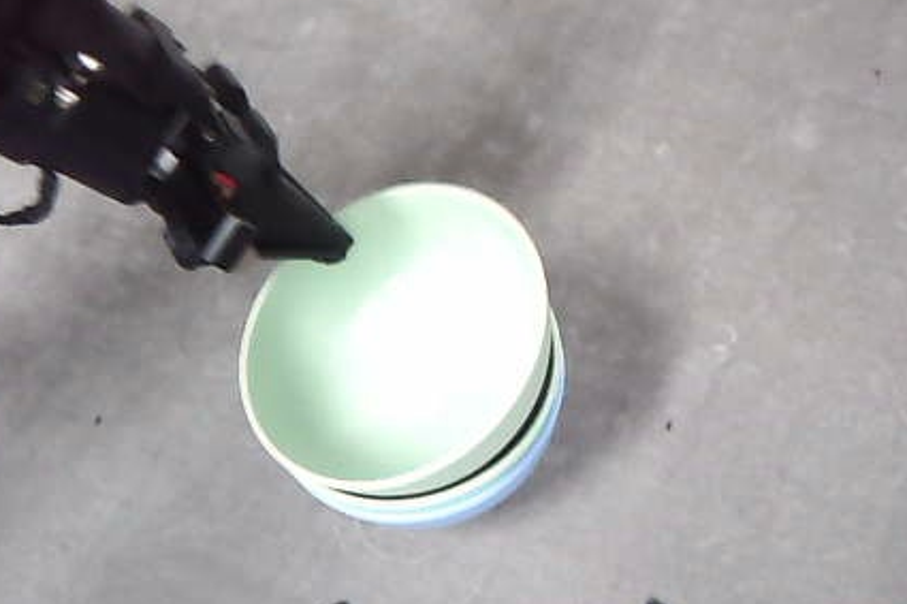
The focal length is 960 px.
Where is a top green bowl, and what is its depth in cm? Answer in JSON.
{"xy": [393, 359], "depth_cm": 43.6}
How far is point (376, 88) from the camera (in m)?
0.586
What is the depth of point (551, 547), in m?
0.444
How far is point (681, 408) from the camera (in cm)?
46.1
